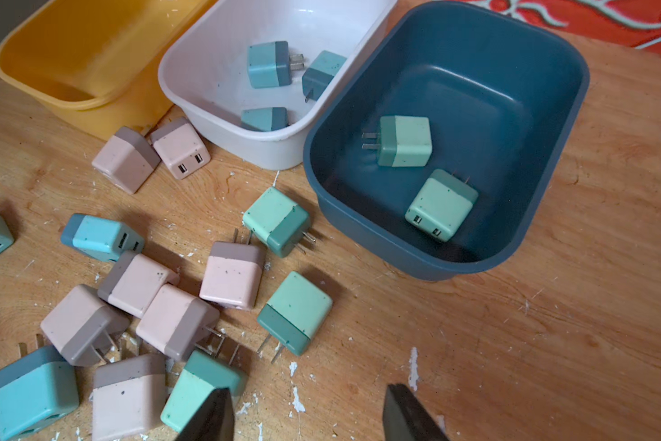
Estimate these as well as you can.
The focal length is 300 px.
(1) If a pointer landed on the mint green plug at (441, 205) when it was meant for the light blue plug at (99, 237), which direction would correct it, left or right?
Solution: left
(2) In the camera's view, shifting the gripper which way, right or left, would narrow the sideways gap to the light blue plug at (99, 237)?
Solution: left
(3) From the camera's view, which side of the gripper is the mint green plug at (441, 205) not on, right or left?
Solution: left
